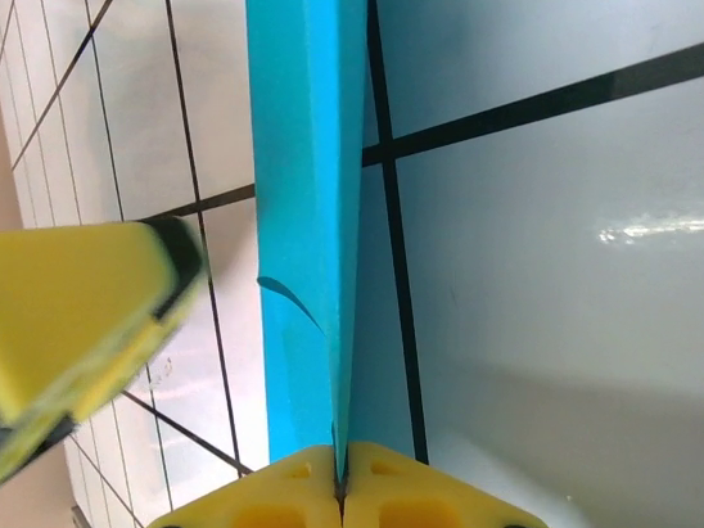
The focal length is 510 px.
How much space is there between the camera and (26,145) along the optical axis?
18.43 inches

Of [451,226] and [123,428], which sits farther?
[123,428]

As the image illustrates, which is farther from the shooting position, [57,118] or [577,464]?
[57,118]

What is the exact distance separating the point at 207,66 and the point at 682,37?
0.136m

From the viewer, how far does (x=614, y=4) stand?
71 mm

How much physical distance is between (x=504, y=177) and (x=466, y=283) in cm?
2.1

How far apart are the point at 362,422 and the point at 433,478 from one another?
0.053 meters

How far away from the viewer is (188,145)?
185mm

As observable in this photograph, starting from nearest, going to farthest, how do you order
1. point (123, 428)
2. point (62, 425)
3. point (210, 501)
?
1. point (210, 501)
2. point (62, 425)
3. point (123, 428)

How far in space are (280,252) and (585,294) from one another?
0.085 metres

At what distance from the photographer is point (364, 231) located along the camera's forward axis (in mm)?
116

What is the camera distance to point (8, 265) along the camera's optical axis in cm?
8.3

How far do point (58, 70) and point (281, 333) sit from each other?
28.2 centimetres

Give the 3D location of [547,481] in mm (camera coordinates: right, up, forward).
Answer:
(34, -38, 89)

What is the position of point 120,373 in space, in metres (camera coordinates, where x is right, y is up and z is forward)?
(-0.063, -0.030, 0.133)

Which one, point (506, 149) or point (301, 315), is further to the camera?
point (301, 315)

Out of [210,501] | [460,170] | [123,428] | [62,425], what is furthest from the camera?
[123,428]

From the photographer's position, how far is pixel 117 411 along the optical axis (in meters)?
0.340

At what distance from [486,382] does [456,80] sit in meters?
0.055

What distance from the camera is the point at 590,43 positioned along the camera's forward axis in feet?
0.243

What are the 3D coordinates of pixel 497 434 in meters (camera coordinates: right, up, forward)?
(0.028, -0.032, 0.096)

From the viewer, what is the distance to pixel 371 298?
0.383 feet

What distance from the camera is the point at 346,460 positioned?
0.080 m
